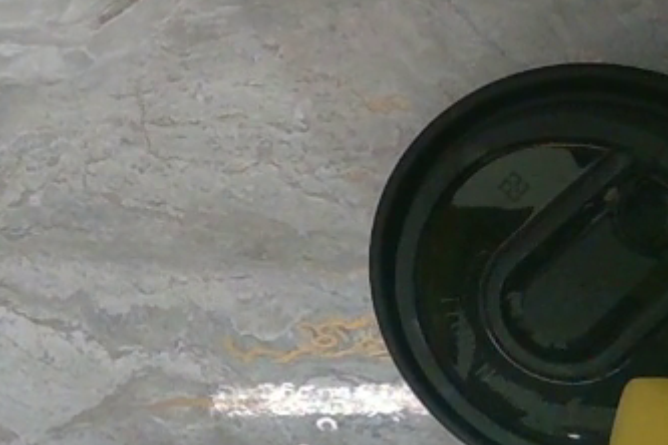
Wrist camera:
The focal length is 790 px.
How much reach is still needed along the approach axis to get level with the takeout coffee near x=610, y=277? 0.050 metres.
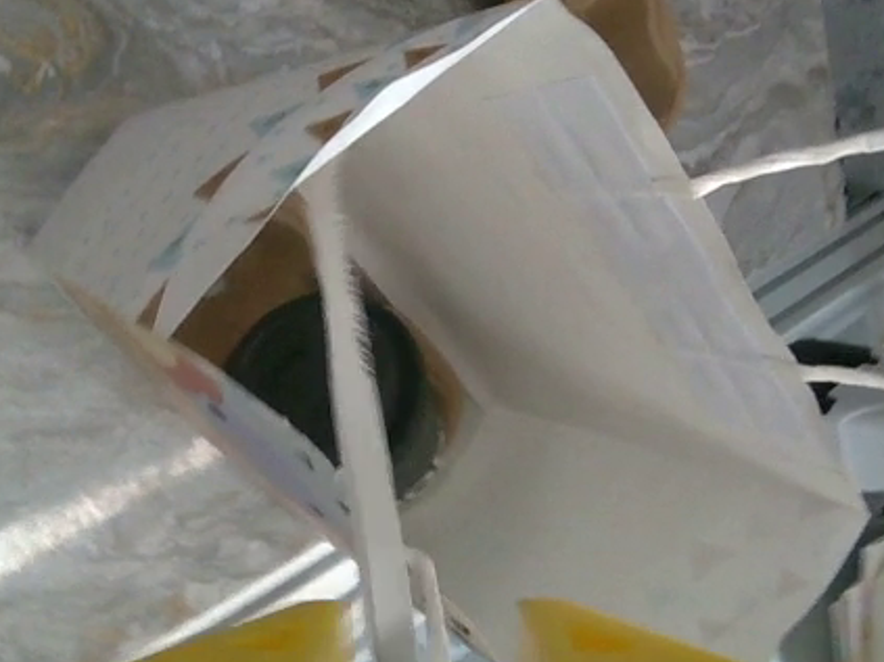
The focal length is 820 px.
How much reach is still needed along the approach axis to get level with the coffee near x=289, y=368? 0.231 metres.
